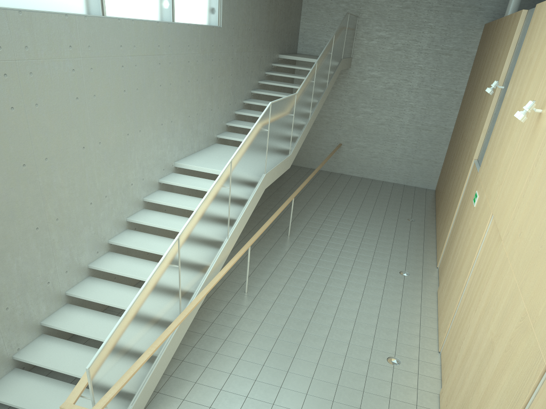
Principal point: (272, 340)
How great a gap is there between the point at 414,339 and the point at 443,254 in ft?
9.09

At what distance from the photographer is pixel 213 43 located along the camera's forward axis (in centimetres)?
772

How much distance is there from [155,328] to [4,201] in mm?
1863

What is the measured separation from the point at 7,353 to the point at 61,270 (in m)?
1.15

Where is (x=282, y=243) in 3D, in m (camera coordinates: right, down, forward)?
(0.20, -1.94, 9.10)

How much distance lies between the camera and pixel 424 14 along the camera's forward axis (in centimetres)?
1149

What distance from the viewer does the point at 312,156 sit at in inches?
554

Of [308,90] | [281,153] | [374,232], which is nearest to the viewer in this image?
[281,153]

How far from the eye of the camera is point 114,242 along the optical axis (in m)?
6.14

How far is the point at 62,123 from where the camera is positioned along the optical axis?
4.84m

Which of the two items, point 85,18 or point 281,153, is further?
point 281,153

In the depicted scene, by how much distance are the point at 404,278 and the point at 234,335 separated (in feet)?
12.3

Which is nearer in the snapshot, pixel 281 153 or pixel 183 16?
pixel 183 16

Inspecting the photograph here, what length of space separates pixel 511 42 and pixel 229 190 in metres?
4.99

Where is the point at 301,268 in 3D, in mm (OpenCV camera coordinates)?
(519, -1297, 8234)

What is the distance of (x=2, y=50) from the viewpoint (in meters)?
3.96

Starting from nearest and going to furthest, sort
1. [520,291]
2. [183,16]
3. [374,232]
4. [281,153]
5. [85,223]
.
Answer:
[520,291] → [85,223] → [183,16] → [281,153] → [374,232]

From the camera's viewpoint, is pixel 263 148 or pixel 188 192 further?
pixel 188 192

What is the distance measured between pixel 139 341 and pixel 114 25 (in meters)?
3.80

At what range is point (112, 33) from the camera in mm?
5259

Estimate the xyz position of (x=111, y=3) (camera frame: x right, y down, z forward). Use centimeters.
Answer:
(-185, -384, 517)

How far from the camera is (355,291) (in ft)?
25.3

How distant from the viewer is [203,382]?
541 centimetres
